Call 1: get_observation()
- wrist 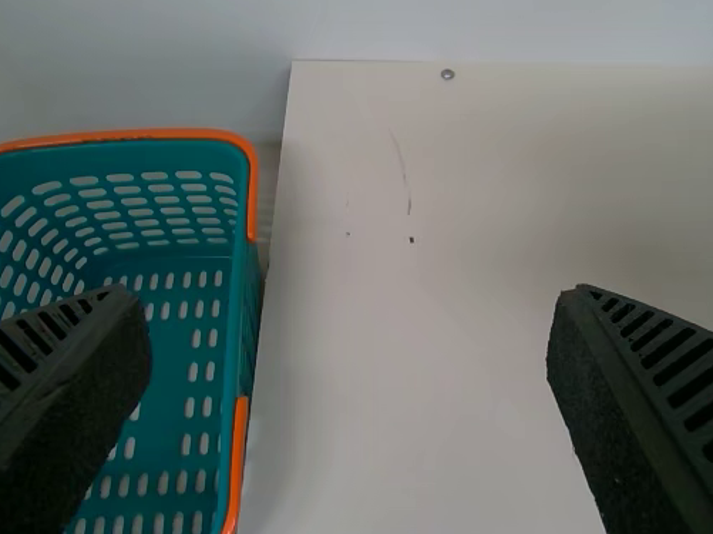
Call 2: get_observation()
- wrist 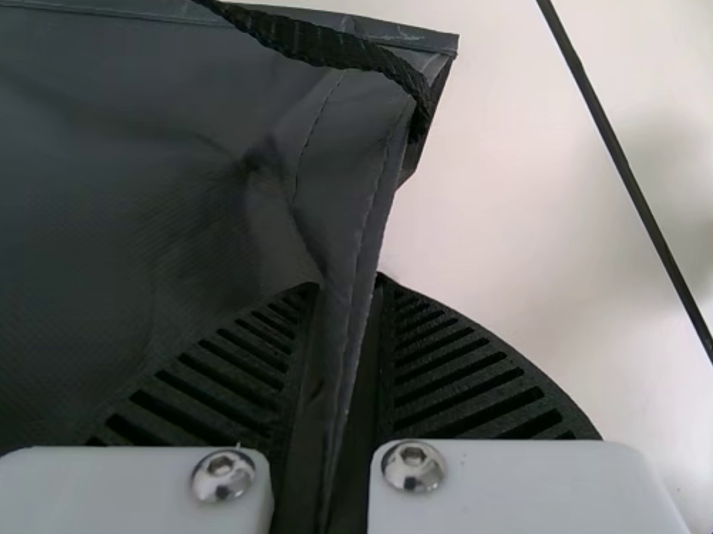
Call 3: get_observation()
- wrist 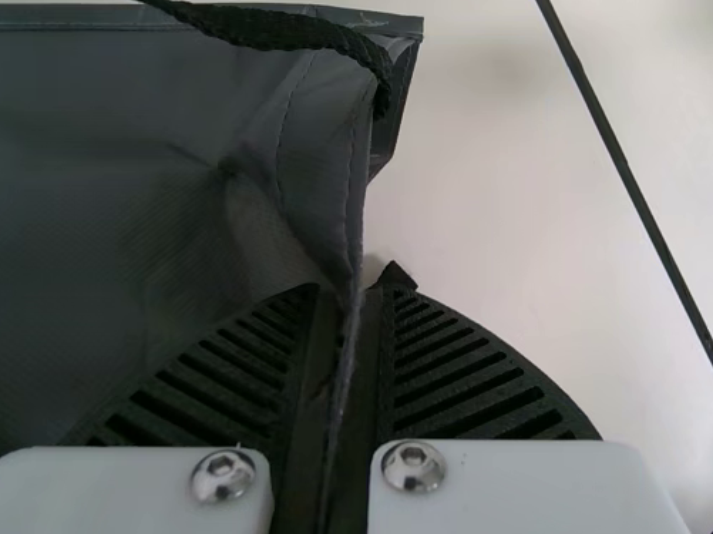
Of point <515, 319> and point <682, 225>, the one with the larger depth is point <682, 225>.
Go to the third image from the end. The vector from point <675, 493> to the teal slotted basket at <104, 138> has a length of 503 mm.
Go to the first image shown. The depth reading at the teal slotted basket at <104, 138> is 479 mm.
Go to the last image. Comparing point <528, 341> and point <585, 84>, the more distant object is point <585, 84>.
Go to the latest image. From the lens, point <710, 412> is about 469 mm away.
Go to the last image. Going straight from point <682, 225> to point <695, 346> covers 115 mm.
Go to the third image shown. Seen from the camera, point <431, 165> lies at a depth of 409 mm.
